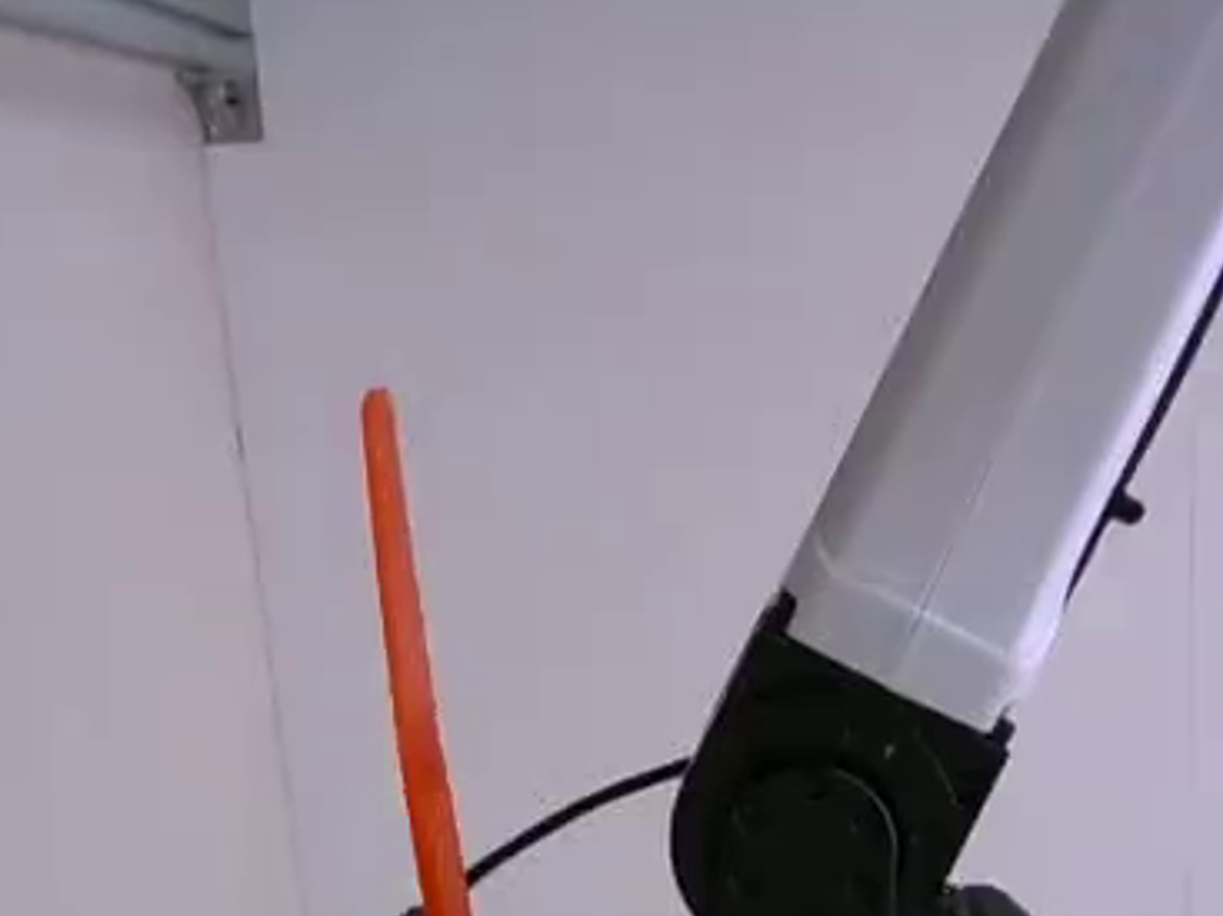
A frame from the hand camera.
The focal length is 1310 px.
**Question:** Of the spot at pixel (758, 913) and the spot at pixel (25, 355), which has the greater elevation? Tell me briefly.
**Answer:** The one that's higher is the spot at pixel (758, 913).

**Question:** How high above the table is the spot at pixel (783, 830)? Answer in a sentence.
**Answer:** Relative to the table, the height of the spot at pixel (783, 830) is 34.6 cm.

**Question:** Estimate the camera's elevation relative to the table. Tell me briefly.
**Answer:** The camera is 35.1 cm above the table.

